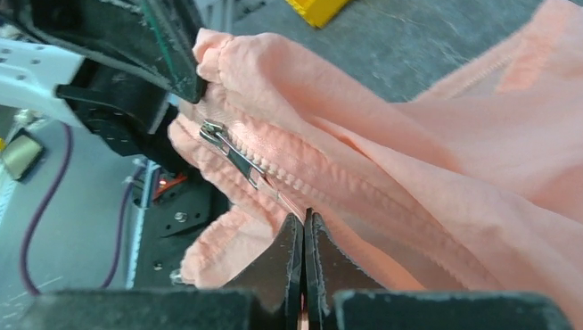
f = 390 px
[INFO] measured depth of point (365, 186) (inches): 5.9
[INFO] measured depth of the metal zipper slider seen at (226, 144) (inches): 6.1
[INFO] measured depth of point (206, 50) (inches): 5.4
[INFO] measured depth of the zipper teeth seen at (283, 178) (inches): 5.6
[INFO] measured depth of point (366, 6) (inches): 17.1
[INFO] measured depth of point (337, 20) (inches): 17.7
